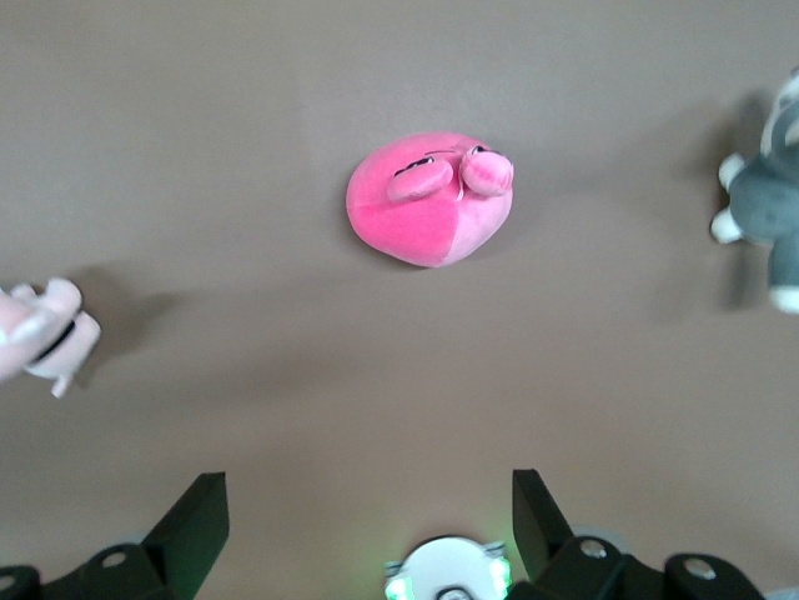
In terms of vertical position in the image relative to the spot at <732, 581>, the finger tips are further up.
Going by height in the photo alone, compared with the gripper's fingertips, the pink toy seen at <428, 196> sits higher.
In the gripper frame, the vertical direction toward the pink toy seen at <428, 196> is up.
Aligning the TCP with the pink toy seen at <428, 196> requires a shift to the right.
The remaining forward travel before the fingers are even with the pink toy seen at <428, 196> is 362 millimetres.
